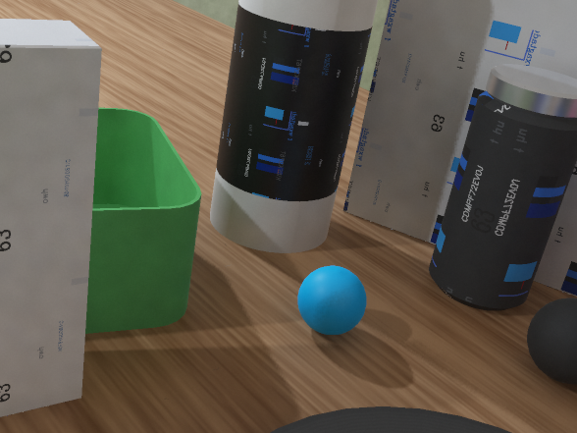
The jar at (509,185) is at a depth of 17.7 in.
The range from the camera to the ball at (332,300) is 16.3 in.
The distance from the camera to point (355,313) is 16.5 in.
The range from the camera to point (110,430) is 13.4 in.
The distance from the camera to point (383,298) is 19.0 in.
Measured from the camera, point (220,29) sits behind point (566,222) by 22.2 in.
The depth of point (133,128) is 20.0 in.
